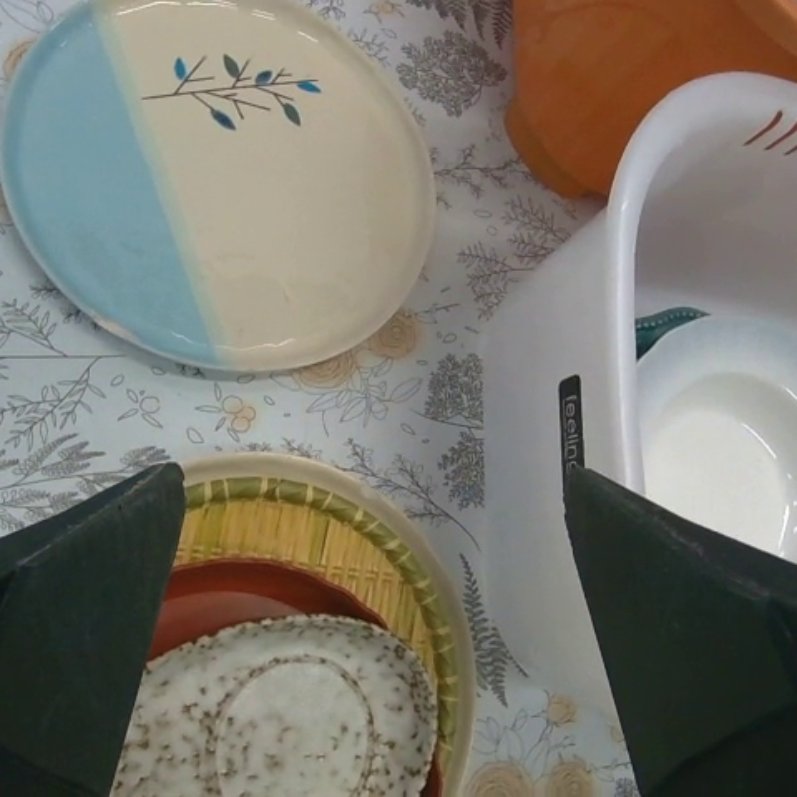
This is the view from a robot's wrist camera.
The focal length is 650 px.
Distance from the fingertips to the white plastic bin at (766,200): 27 cm.
